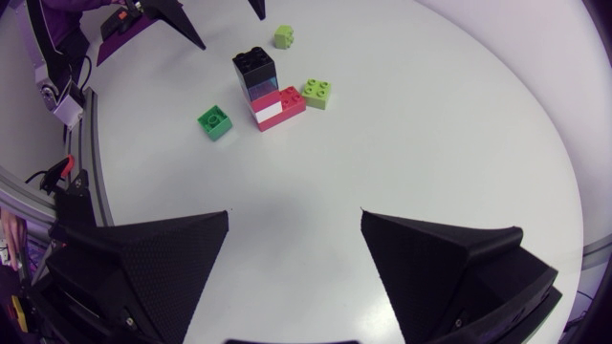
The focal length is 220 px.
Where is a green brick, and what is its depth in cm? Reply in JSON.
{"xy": [215, 122], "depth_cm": 24.6}
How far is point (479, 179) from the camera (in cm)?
21.9
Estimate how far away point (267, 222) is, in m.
0.215
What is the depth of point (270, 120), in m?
0.251
